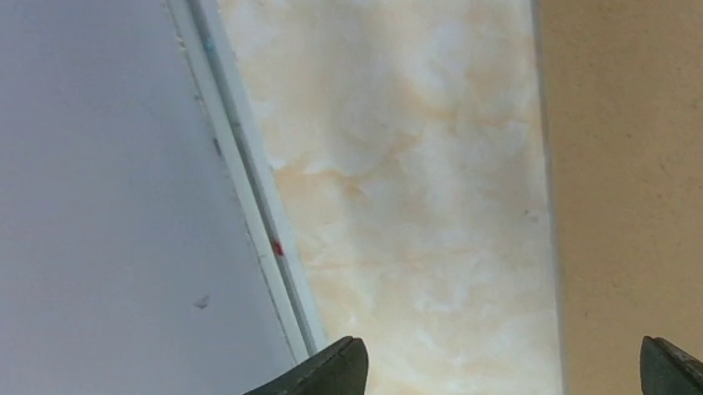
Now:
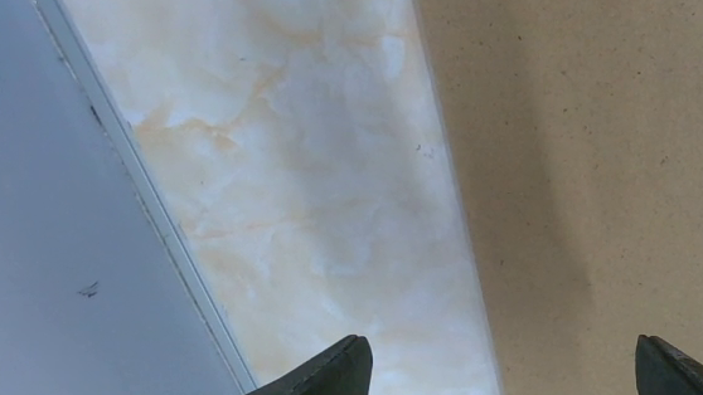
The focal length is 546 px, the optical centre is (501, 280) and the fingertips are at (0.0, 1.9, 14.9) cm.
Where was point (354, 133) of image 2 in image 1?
[470, 195]
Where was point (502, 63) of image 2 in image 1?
[610, 153]
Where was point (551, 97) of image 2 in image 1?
[648, 185]
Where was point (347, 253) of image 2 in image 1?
[446, 294]
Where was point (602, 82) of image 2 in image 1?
[694, 177]
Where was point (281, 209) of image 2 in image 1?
[394, 251]
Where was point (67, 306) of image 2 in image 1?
[180, 316]
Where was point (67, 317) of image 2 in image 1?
[178, 326]
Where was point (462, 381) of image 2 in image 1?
out of view
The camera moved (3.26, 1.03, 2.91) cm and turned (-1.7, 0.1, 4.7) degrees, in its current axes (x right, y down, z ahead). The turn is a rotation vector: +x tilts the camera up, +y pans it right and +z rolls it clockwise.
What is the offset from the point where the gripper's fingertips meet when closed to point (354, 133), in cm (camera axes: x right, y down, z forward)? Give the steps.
Match in image 1: (470, 195)
Lens distortion: small
Corrected for the turn = (470, 195) rotated by (1.7, -0.1, -4.7) degrees = (461, 181)
Shift in x = 461 − 354 = 107 px
Pixels from centre = 461 − 501 = -40 px
Depth = (focal length × move right − pixels from centre × move ahead) ÷ shift = (546 × 3.26 − (-40) × 2.91) ÷ 107 = (1779.96 − (-116.4)) ÷ 107 = 1896.36 ÷ 107 = 17.7 cm
Right of the camera = (x − centre x) × depth ÷ focal length = (354 − 501) × 17.7 ÷ 546 = -4.8 cm
Down from the camera = (y − centre y) × depth ÷ focal length = (133 − 280) × 17.7 ÷ 546 = -4.8 cm
Offset = (right, down, depth) − fingertips = (-4.8, -4.8, 17.7) − (0.0, 1.9, 14.9) = (-4.8, -6.7, 2.8) cm
Is that point where the fingertips would close? no
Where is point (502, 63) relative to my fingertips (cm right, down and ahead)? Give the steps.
Match in image 1: (610, 153)
Lens distortion: small
Corrected for the turn = (610, 153) rotated by (1.7, -0.1, -4.7) degrees = (598, 127)
Shift in x = 598 − 502 = 96 px
Pixels from centre = 598 − 501 = 97 px
Depth = (focal length × move right − pixels from centre × move ahead) ÷ shift = (546 × 3.26 − 97 × 2.91) ÷ 96 = (1779.96 − 282.27) ÷ 96 = 1497.69 ÷ 96 = 15.6 cm
Right of the camera = (x − centre x) × depth ÷ focal length = (502 − 501) × 15.6 ÷ 546 = 0.0 cm
Down from the camera = (y − centre y) × depth ÷ focal length = (63 − 280) × 15.6 ÷ 546 = -6.2 cm
Offset = (right, down, depth) − fingertips = (0.0, -6.2, 15.6) − (0.0, 1.9, 14.9) = (0.0, -8.1, 0.7) cm
Is that point where the fingertips would close? no
